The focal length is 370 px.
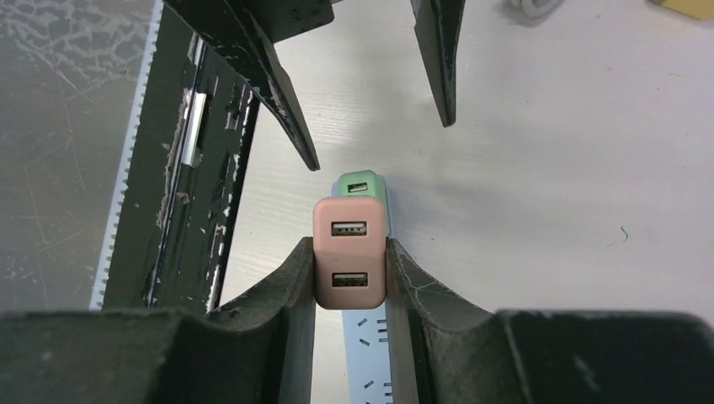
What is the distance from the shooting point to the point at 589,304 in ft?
0.86

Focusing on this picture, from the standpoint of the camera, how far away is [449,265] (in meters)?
0.28

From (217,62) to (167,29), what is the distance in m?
0.07

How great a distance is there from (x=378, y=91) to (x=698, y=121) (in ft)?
0.77

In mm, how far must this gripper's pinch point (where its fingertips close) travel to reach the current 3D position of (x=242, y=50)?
95

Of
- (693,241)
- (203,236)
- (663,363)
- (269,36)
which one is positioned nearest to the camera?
(663,363)

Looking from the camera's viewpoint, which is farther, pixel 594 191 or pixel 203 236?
pixel 203 236

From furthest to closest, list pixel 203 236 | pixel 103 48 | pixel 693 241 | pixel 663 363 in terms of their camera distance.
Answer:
1. pixel 103 48
2. pixel 203 236
3. pixel 693 241
4. pixel 663 363

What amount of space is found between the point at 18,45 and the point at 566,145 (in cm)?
55.9

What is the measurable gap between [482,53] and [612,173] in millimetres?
136

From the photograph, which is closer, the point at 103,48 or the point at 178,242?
the point at 178,242

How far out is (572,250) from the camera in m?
0.27

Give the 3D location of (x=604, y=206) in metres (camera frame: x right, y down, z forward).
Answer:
(0.183, 0.002, 0.266)

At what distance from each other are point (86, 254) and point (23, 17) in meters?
0.28

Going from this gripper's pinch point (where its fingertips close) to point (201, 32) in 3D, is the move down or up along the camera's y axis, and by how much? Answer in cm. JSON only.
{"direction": "up", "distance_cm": 8.6}

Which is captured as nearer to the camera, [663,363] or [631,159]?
[663,363]

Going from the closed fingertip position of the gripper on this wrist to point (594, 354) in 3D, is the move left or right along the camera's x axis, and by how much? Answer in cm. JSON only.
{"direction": "right", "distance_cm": 2.3}

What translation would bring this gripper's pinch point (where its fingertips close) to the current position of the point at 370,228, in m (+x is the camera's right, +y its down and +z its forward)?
(0.007, -0.008, -0.022)

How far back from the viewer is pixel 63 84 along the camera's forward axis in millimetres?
379

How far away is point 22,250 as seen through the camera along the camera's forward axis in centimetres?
36.9

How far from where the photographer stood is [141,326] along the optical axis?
3.4 cm

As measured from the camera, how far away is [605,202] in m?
0.27

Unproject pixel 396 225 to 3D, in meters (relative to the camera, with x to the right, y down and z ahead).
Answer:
(0.033, 0.018, 0.296)

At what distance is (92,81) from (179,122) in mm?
119

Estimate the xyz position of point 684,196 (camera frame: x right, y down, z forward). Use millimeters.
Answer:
(233, -5, 256)

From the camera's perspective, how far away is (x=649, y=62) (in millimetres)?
269

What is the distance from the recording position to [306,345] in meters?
0.10
